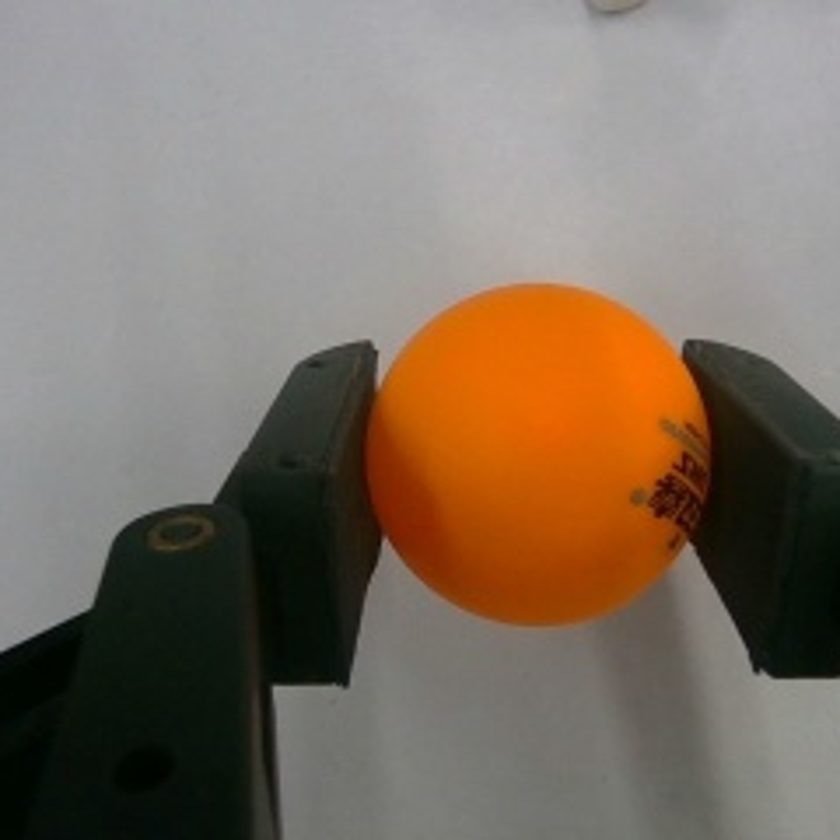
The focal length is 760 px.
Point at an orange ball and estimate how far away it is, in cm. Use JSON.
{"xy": [540, 421], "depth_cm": 8.6}
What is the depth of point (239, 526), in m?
0.07
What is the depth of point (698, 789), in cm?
12.4
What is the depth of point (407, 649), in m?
0.13
